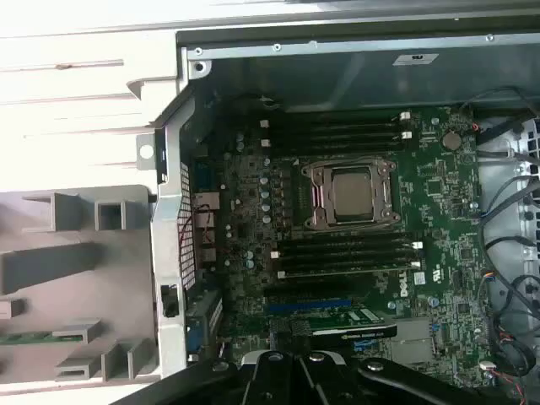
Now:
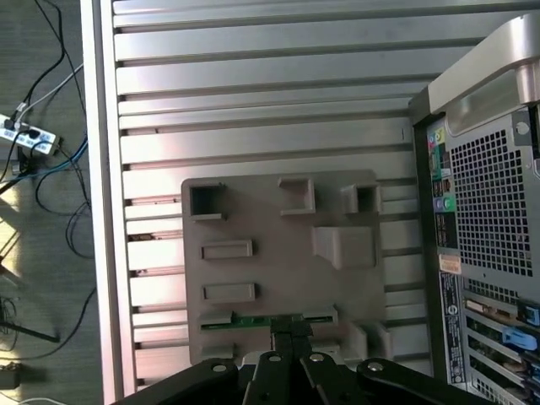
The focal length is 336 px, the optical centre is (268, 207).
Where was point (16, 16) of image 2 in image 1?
out of view
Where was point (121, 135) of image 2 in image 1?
out of view
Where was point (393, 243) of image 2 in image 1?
hidden
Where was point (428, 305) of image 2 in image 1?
hidden
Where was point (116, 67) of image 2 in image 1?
out of view
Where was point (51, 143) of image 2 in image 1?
out of view
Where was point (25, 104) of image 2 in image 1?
out of view
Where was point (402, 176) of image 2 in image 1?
hidden
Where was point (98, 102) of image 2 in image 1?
out of view
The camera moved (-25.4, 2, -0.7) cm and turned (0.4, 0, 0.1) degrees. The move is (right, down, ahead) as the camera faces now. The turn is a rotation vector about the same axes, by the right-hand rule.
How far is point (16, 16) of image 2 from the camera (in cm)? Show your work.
Same point in image 1: out of view, so can't triangulate
Depth by eye ≈ 121.5 cm
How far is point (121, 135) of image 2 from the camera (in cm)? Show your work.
Same point in image 1: out of view, so can't triangulate
Depth by eye ≈ 37.8 cm
